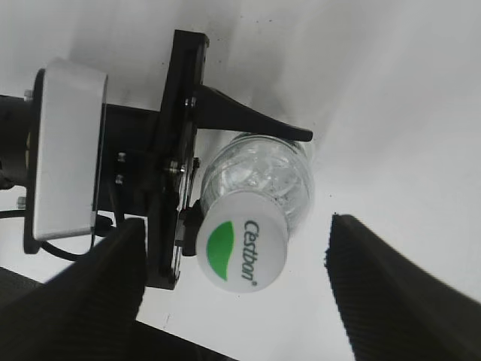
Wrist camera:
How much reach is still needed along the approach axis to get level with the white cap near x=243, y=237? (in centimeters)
Around 0.7 cm
